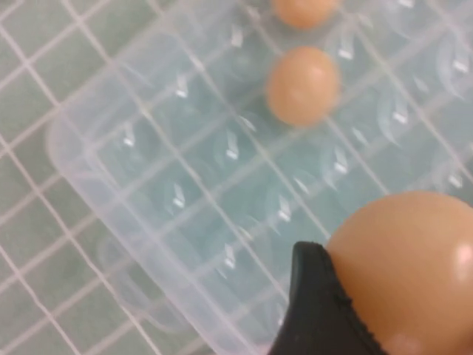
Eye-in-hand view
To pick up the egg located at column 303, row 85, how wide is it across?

4.1cm.

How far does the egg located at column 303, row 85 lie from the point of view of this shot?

25.2cm.

